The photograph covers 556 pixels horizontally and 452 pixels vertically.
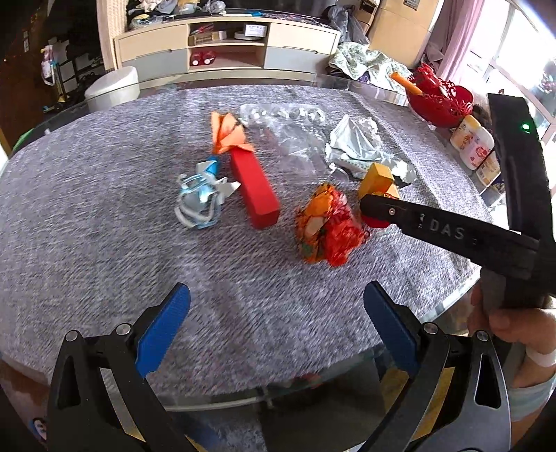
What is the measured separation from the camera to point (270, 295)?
0.144 m

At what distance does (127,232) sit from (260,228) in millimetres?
116

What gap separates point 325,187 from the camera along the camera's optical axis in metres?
0.164

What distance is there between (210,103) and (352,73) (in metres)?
1.375

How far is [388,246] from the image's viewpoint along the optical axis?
0.598 ft

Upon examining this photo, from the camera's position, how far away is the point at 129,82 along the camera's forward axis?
0.723 metres

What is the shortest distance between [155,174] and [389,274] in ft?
0.783

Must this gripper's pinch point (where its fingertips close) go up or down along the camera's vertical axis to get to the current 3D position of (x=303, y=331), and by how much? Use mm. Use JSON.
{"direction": "down", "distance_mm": 39}

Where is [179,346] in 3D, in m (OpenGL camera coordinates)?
(-0.066, -0.080, -0.113)

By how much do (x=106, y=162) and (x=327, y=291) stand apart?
26.8cm

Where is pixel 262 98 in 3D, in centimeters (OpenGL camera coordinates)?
(-2.6, 19.7, -29.3)

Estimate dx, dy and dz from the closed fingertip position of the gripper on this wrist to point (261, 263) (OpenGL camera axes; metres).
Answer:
(-0.013, 0.006, -0.025)

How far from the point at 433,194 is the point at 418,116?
319 mm

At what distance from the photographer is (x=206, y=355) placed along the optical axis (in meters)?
0.114

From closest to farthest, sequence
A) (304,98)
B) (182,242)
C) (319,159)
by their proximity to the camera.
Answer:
(182,242) → (319,159) → (304,98)

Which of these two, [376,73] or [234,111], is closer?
[234,111]

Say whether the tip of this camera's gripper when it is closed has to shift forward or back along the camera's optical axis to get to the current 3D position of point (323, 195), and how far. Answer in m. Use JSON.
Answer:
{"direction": "forward", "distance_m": 0.020}

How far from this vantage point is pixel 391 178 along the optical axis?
0.173 m

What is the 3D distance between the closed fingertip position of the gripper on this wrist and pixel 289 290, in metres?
0.023

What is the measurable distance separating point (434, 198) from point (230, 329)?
10.99 inches

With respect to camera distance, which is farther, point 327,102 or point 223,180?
point 327,102

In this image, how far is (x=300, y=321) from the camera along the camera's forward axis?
0.450ft

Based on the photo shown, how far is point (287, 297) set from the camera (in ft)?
0.476

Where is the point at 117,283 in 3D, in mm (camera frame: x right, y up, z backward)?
(-123, -45, -125)

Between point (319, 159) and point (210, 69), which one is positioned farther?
point (210, 69)

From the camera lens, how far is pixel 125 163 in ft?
0.608

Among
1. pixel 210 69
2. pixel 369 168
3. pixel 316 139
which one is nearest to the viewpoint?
pixel 369 168
